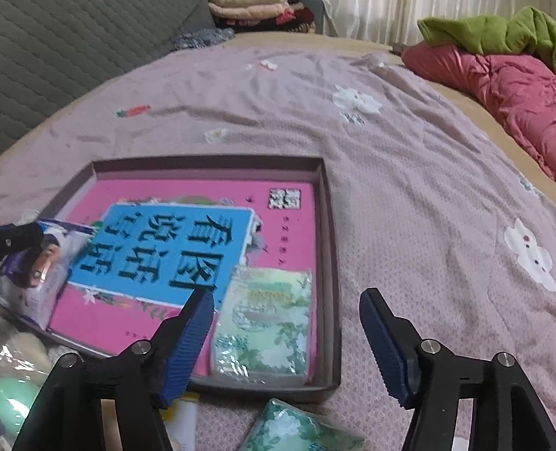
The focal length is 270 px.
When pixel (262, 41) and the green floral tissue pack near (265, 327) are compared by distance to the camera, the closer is the green floral tissue pack near (265, 327).
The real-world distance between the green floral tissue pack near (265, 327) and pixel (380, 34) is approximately 272.6 cm.
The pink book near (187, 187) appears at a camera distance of 28.6 cm.
